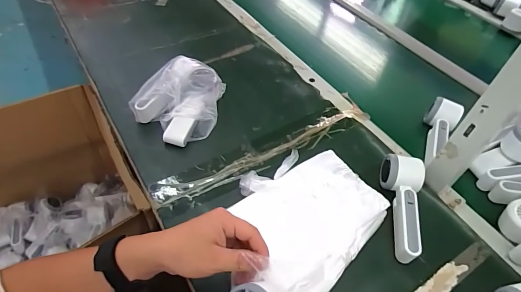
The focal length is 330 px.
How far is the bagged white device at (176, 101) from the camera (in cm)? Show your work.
Endpoints: (214, 70), (164, 141)
True span ≈ 16.5 cm
Span in pixels = √((214 − 164)² + (141 − 70)²) = 87 px
Depth = focal length × true span / span in pixels = 330 × 16.5 / 87 = 62.6 cm
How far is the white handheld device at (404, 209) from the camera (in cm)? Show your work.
Endpoints: (403, 155), (398, 261)
True span ≈ 16.1 cm
Span in pixels = √((403 − 398)² + (261 − 155)²) = 106 px
Depth = focal length × true span / span in pixels = 330 × 16.1 / 106 = 50.1 cm
